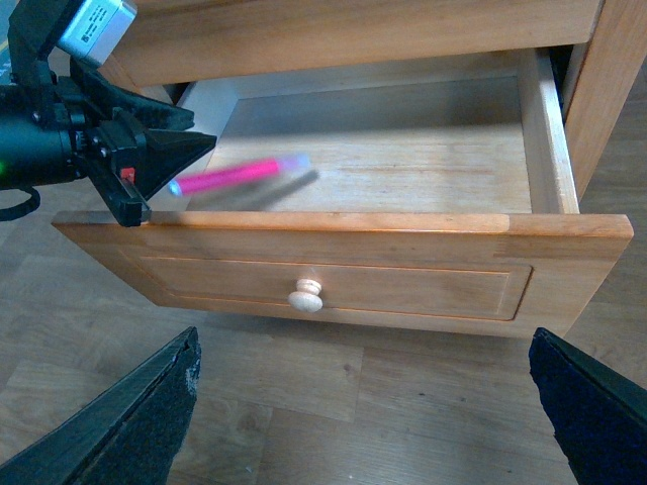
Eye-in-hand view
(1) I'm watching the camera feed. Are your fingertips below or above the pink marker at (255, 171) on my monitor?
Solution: below
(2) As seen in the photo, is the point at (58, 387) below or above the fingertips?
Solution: below
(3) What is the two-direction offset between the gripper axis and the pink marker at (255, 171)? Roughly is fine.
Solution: left: 8 centimeters / down: 6 centimeters
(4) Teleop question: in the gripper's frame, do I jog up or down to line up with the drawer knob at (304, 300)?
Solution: down
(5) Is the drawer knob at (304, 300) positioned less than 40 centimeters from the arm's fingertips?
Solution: yep
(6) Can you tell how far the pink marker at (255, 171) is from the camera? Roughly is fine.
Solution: 39 centimeters
